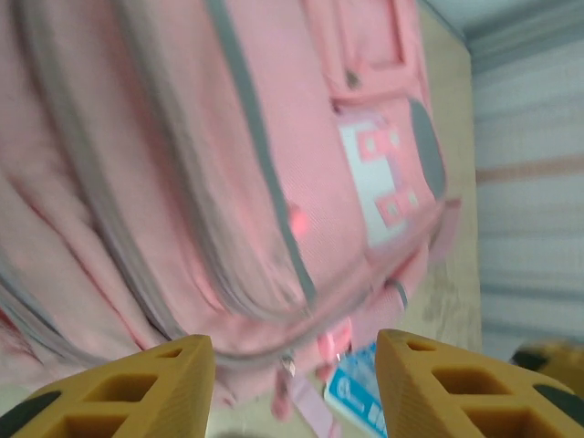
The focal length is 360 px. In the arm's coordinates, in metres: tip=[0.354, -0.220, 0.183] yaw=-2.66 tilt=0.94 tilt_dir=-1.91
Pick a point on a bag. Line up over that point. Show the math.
Bag: at (224, 172)
Spot straight below the gripper: (148, 310)
Offset right in the image: about 0.024 m
Offset up in the image: about 0.064 m
Image right, in the arm's axes = (cos(yaw), sin(yaw)) = (cos(-2.66), sin(-2.66)) = (-0.886, -0.463)
Image up, in the arm's axes = (-sin(yaw), cos(yaw)) = (0.463, -0.886)
Move = offset right * image right + offset up * image up = 0.024 * (-0.886, -0.463) + 0.064 * (0.463, -0.886) = (0.008, -0.068) m
Goal = tip + move = (0.354, -0.220) + (0.008, -0.068) = (0.362, -0.288) m
Distance to move = sqrt(0.008^2 + (-0.068)^2) = 0.068 m
Lined up already (within 0.02 m)? 0.068 >= 0.02, so no
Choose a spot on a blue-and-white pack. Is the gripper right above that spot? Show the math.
Blue-and-white pack: at (351, 392)
Spot straight below the gripper: (148, 310)
Offset right in the image: about 0.250 m
Offset up in the image: about -0.111 m
Image right, in the arm's axes = (cos(yaw), sin(yaw)) = (cos(-2.66), sin(-2.66)) = (-0.886, -0.463)
Image up, in the arm's axes = (-sin(yaw), cos(yaw)) = (0.463, -0.886)
Move = offset right * image right + offset up * image up = 0.250 * (-0.886, -0.463) + (-0.111) * (0.463, -0.886) = (-0.273, -0.017) m
Goal = tip + move = (0.354, -0.220) + (-0.273, -0.017) = (0.081, -0.237) m
Distance to move = sqrt((-0.273)^2 + (-0.017)^2) = 0.274 m
Lined up (within 0.02 m)? 0.274 >= 0.02, so no
